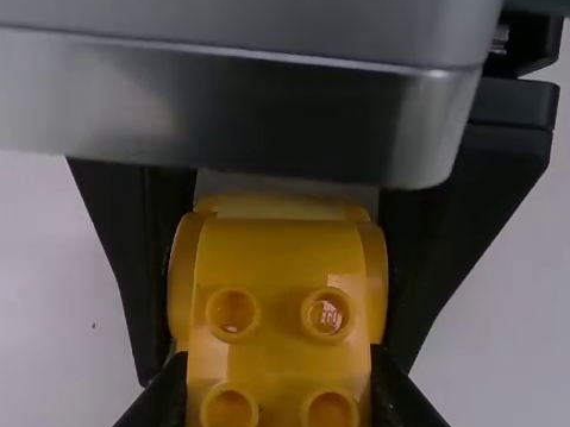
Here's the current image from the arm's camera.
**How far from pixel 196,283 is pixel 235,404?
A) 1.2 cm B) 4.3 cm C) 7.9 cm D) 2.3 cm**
D) 2.3 cm

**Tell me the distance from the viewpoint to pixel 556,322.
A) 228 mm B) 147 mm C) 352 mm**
B) 147 mm

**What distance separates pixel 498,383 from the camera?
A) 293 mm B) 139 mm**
B) 139 mm

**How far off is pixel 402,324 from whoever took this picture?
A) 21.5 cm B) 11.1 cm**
B) 11.1 cm

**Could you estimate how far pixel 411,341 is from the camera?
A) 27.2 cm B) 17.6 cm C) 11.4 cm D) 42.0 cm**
C) 11.4 cm

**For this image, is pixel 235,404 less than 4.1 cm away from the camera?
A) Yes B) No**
B) No

